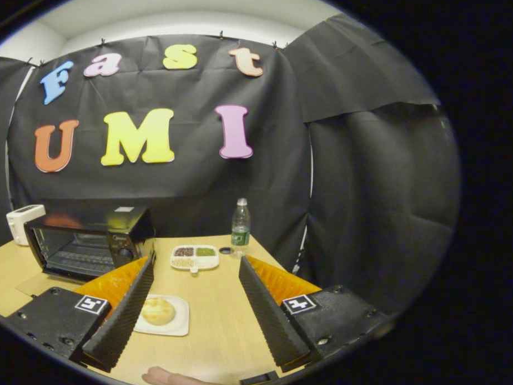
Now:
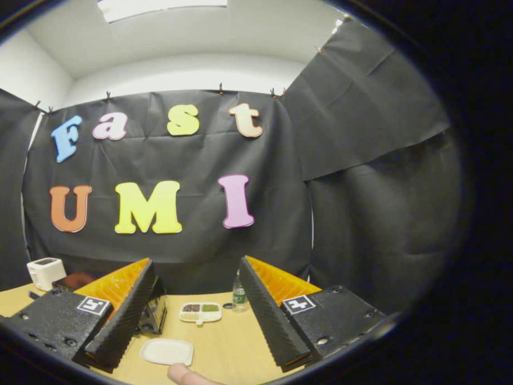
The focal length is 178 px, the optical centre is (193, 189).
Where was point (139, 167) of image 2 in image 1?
[130, 98]
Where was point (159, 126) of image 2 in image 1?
[154, 62]
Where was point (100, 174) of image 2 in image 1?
[88, 108]
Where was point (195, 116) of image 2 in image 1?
[193, 54]
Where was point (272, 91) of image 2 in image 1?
[274, 44]
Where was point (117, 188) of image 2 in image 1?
[106, 118]
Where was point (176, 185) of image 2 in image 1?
[170, 112]
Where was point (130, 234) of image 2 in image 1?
[118, 165]
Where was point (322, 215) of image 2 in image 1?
[323, 159]
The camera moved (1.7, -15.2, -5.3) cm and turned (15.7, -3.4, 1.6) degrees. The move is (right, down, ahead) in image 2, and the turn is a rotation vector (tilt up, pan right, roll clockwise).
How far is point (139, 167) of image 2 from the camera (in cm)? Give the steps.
Match in image 1: (130, 98)
Lens distortion: too large to triangulate
Depth by eye ≈ 96.4 cm
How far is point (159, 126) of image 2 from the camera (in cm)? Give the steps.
Match in image 1: (154, 62)
Lens distortion: too large to triangulate
Depth by eye ≈ 104.6 cm
